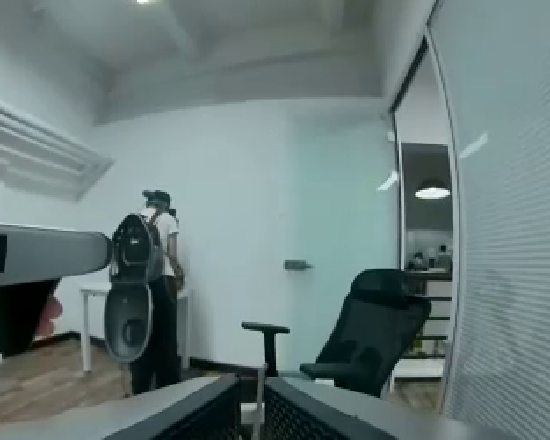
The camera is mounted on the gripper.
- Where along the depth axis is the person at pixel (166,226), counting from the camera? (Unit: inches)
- 64.5 inches
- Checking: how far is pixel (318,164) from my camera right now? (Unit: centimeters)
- 214.9 centimeters
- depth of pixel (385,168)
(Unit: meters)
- 2.073 meters
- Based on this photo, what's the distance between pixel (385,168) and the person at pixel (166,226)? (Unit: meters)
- 1.720 meters
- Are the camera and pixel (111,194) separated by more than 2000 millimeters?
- yes
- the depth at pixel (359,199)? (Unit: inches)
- 81.2 inches
